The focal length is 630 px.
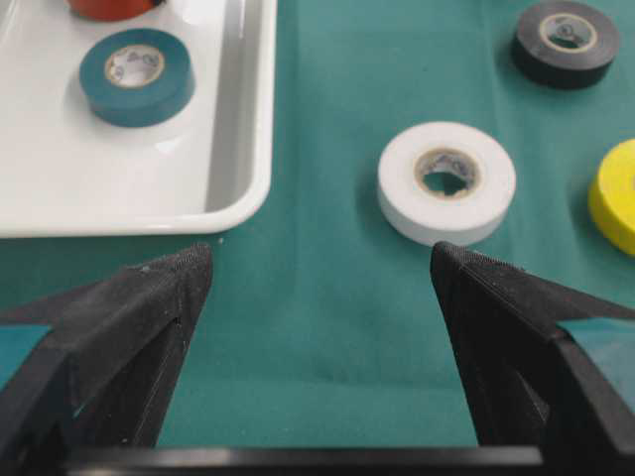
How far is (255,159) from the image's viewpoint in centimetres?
33.1

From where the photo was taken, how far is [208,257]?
16.3 cm

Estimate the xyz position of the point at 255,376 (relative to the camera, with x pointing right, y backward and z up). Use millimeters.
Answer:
(-26, -315, -72)

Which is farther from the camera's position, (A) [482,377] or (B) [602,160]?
(B) [602,160]

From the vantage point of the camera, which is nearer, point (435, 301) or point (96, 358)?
point (96, 358)

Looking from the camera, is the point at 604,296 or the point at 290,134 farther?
the point at 290,134

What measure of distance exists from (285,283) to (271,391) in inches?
2.35

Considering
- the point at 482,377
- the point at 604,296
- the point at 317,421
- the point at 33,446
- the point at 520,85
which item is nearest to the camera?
the point at 33,446

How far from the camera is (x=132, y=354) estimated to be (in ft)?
0.380

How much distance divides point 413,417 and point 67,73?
1.033ft

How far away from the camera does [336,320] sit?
1.081ft

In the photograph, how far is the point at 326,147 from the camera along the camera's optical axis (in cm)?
38.9

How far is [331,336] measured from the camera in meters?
0.325

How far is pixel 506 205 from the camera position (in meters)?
0.342

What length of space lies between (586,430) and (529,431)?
0.121ft

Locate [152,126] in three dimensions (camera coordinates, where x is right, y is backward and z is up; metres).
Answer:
(-0.099, -0.399, 0.068)

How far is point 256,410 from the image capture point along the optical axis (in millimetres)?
307

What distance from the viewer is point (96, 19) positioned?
44.6cm

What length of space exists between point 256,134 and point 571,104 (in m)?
0.207

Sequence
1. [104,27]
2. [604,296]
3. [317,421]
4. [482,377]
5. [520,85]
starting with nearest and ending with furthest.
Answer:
1. [482,377]
2. [317,421]
3. [604,296]
4. [520,85]
5. [104,27]

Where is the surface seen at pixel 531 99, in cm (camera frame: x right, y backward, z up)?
(14.3, -40.5, 8.6)

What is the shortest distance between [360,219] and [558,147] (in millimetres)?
133

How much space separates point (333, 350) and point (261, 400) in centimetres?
4.4
